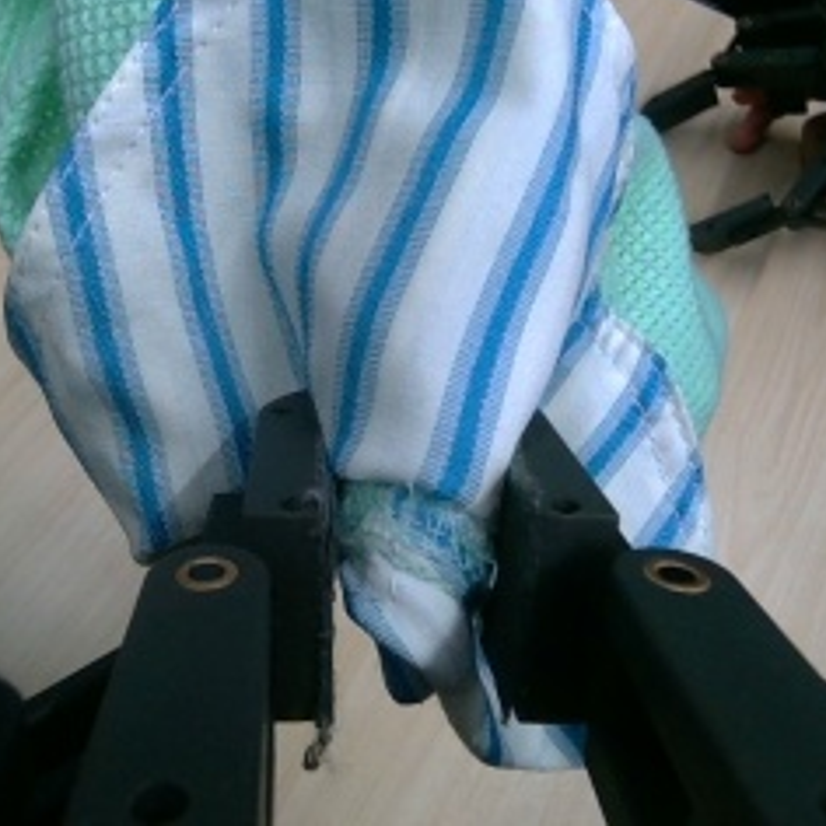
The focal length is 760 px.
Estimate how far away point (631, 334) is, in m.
0.098
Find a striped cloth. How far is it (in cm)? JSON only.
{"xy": [358, 250], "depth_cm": 8.4}
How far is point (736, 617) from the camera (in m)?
0.064
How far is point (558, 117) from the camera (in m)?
0.081
